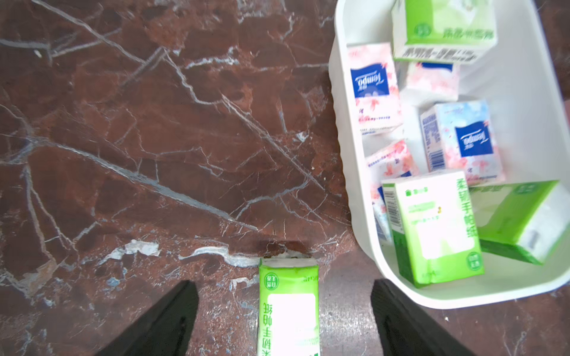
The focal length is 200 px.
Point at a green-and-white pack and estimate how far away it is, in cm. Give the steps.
Location: (288, 335)
Endpoints: (259, 307), (318, 307)
Size in pixels = 318 - 259 = 59 px
Physical size ~ 4.8 cm
Depth = focal length * physical size / size in pixels = 200 * 4.8 / 59 = 16.3 cm
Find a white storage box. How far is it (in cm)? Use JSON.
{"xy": [511, 78], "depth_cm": 17.5}
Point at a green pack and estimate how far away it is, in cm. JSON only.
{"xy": [428, 203], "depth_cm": 14.3}
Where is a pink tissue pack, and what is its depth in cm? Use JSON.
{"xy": [373, 69], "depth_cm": 18.3}
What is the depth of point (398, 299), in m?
0.076
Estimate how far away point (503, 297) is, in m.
0.134
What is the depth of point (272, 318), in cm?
15.8
